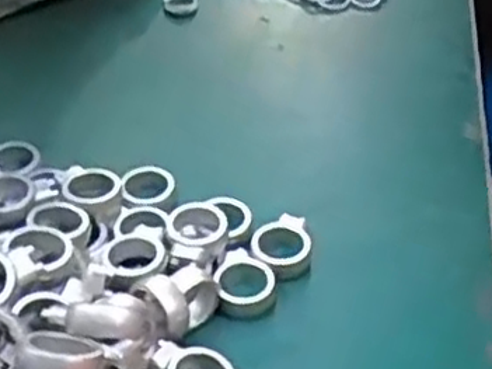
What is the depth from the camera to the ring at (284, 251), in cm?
38.7
